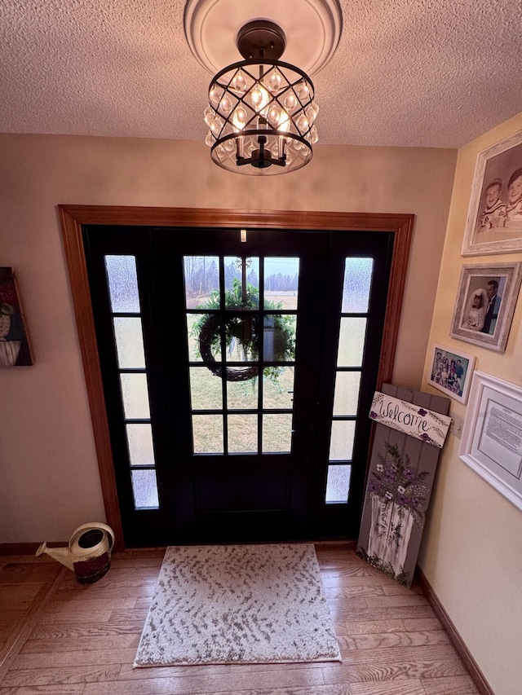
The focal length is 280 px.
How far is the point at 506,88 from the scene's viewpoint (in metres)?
0.98

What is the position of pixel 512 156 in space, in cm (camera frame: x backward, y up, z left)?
(-115, 79, -104)

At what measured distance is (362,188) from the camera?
1.44m

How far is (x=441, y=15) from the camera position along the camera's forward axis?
0.72 m

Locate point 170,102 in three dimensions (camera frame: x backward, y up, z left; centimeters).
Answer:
(-109, 96, 35)

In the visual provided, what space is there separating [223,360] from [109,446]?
888 millimetres

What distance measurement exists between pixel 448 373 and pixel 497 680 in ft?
4.33

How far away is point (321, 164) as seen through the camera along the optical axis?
4.63 ft

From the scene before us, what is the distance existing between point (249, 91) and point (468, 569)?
82.4 inches

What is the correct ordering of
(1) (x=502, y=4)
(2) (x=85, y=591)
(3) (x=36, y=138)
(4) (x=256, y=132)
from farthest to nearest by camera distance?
(2) (x=85, y=591) > (3) (x=36, y=138) > (1) (x=502, y=4) > (4) (x=256, y=132)

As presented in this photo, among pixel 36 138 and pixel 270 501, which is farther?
pixel 270 501

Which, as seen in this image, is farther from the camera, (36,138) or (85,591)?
(85,591)

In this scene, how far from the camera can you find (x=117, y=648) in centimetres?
138

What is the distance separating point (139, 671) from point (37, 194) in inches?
92.2

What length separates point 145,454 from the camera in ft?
5.85

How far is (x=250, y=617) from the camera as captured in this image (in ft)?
4.96

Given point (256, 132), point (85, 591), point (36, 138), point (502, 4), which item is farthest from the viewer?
point (85, 591)

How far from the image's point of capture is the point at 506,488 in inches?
46.0

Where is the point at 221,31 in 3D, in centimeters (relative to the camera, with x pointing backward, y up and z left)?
(-67, 76, 10)

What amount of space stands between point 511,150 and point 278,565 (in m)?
2.49

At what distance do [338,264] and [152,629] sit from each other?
7.13 ft

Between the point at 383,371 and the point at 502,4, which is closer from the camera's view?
the point at 502,4

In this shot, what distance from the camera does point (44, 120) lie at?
1215mm
